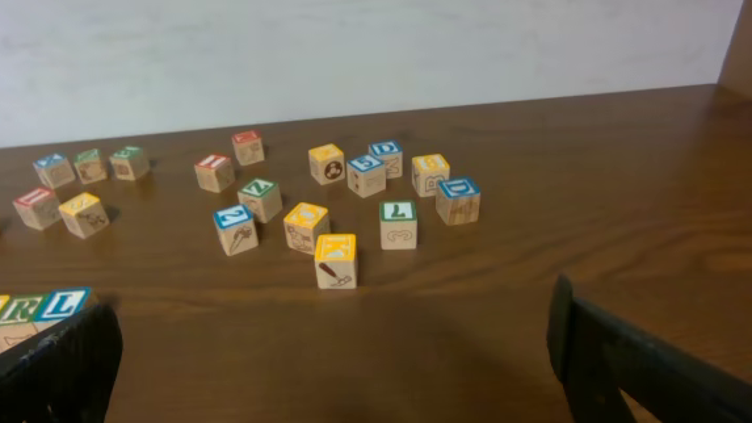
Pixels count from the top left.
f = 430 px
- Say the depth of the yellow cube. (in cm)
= 31.7
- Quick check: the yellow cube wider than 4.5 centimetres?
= no
